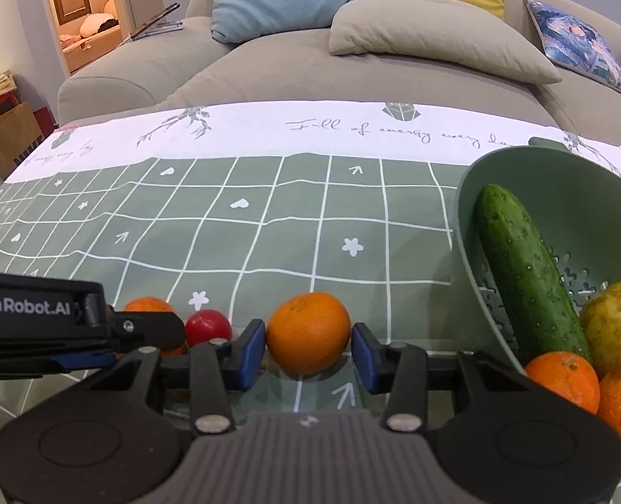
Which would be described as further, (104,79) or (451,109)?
(104,79)

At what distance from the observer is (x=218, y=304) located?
0.646ft

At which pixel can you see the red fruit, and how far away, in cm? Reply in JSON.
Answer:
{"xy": [208, 327], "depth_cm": 16.2}

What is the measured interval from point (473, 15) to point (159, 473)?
802mm

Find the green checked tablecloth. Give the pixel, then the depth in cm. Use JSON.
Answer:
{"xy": [271, 229], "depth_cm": 23.9}

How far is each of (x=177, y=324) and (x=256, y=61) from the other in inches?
22.41

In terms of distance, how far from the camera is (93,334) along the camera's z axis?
82mm

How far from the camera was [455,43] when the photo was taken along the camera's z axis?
0.444 m

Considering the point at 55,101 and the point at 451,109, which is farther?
the point at 55,101

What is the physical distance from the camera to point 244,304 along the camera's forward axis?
19.6 centimetres

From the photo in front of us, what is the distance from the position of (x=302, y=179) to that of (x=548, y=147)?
0.660 ft

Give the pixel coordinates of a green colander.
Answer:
(467, 220)

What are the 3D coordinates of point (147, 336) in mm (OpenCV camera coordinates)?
(-71, 37, 127)

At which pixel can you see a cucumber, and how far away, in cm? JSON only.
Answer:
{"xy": [528, 273], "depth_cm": 13.8}

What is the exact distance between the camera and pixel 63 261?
0.740 ft

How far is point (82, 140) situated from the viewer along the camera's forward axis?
415 millimetres

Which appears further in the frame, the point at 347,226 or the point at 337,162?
the point at 337,162

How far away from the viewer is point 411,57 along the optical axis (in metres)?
0.504

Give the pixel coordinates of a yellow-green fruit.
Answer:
(619, 329)

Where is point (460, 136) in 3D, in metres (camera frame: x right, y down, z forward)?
(0.173, -0.134, 0.331)

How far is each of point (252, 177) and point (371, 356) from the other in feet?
0.739

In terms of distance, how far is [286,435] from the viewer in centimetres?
5.1
